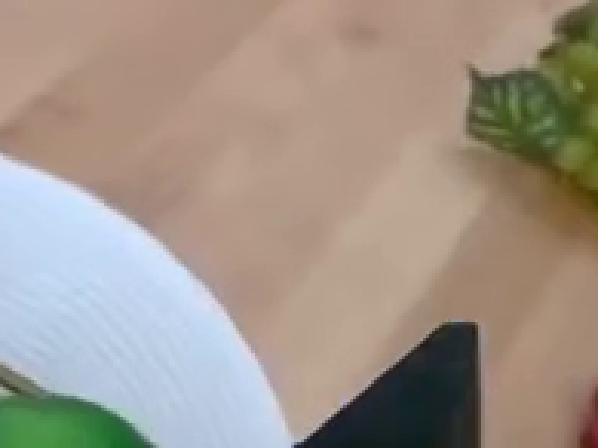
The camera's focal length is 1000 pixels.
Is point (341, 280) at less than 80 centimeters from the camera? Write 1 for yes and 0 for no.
1

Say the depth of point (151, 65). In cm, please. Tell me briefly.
Close to 48.3 centimeters.

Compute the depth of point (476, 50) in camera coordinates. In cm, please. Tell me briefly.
Maybe 52.1 centimeters.

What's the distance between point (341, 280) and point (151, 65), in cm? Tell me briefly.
13.5 centimeters or so.

